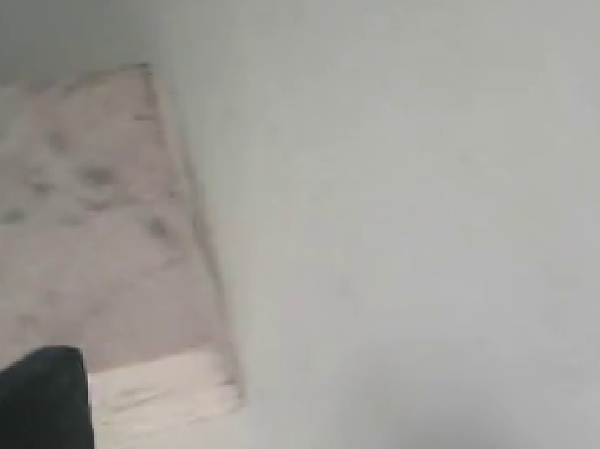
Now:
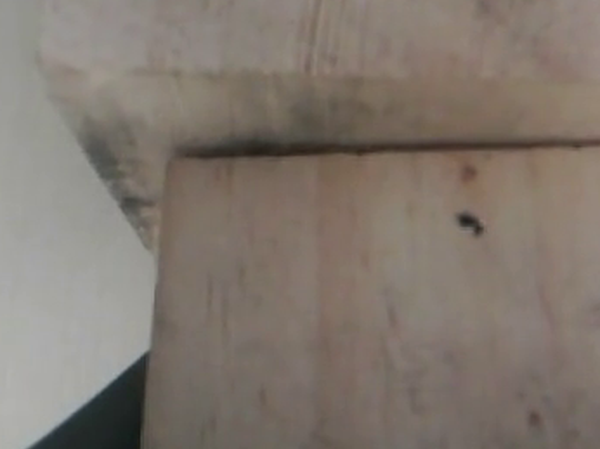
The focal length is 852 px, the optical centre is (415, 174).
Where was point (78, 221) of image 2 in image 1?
out of view
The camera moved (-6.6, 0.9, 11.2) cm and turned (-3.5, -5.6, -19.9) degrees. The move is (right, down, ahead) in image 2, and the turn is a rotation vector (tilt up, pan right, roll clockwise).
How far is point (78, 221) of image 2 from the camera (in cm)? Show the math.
Same point in image 1: out of view, so can't triangulate
Estimated depth: about 15.7 cm
